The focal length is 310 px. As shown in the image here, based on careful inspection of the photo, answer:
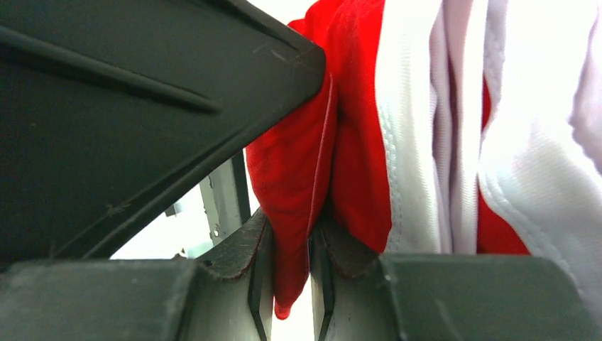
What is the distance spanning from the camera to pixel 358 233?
0.337 ft

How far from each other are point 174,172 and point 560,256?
0.09m

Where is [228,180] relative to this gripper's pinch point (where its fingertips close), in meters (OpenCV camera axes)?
(-0.062, -0.009, 0.138)

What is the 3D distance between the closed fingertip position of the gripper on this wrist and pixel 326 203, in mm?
37

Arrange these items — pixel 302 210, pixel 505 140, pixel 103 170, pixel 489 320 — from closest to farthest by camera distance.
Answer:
1. pixel 489 320
2. pixel 103 170
3. pixel 505 140
4. pixel 302 210

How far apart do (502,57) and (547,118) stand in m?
0.02

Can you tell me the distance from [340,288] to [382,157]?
0.122 ft

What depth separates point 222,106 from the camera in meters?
0.07

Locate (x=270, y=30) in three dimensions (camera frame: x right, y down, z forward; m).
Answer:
(-0.006, -0.032, 0.070)

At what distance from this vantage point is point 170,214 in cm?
84.9

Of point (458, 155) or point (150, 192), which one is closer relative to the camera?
point (150, 192)

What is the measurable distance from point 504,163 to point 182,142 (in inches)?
2.92

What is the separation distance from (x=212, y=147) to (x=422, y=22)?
0.06m

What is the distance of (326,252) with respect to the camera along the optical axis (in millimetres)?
90

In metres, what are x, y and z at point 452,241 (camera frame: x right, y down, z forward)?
(0.043, 0.020, 0.086)

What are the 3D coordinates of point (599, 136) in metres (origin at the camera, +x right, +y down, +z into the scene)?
(0.065, -0.007, 0.066)

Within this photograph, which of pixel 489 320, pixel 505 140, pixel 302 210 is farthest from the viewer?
pixel 302 210

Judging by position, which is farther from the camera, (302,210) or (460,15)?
(302,210)

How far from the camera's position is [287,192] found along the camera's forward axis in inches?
3.94

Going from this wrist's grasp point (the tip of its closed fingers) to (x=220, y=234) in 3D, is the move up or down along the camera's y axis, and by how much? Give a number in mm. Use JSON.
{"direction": "down", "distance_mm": 61}

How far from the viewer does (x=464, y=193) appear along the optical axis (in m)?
0.08

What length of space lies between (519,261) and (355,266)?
4.1cm

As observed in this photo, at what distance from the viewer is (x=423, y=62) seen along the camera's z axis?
0.238 feet

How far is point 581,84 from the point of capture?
67mm

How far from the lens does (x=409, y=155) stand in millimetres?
79

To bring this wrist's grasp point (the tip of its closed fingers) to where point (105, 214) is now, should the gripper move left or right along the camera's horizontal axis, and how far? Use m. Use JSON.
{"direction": "left", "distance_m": 0.031}
